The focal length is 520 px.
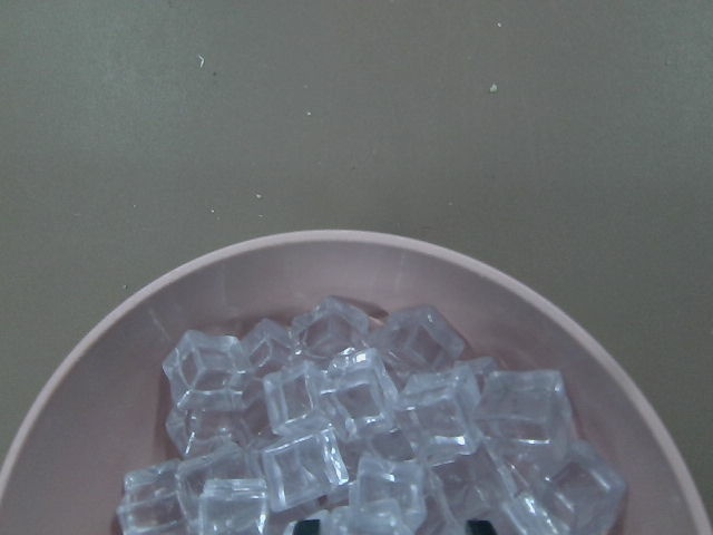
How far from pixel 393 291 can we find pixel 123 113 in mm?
195

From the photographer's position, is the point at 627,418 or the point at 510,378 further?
the point at 510,378

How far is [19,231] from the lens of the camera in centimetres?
27.7

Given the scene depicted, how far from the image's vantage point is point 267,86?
271mm

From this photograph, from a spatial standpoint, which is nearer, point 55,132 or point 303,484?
point 303,484

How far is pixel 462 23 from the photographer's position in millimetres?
262

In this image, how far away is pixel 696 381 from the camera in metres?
0.219

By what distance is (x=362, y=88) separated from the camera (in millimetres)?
264

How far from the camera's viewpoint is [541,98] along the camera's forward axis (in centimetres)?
25.0

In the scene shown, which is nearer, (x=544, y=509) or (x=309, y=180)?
(x=544, y=509)

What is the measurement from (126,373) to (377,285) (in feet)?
0.298

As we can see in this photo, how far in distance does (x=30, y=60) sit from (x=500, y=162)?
0.269m

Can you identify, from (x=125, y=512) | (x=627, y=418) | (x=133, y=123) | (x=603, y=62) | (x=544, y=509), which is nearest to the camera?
(x=627, y=418)

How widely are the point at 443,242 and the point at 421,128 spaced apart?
0.058 metres

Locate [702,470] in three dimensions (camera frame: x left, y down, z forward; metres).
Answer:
(-0.143, 0.083, 0.213)

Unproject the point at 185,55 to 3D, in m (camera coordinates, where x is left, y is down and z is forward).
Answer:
(0.093, -0.117, 0.282)

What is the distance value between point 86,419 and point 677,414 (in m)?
0.230

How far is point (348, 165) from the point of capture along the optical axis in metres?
0.258

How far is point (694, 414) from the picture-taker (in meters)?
0.217

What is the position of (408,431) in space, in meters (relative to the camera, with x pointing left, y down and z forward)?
(-0.017, 0.055, 0.176)

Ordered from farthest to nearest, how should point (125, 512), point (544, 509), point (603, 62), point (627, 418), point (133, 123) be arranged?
point (133, 123), point (603, 62), point (125, 512), point (544, 509), point (627, 418)

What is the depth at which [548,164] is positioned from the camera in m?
0.244

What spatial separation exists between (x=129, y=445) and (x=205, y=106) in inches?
6.80
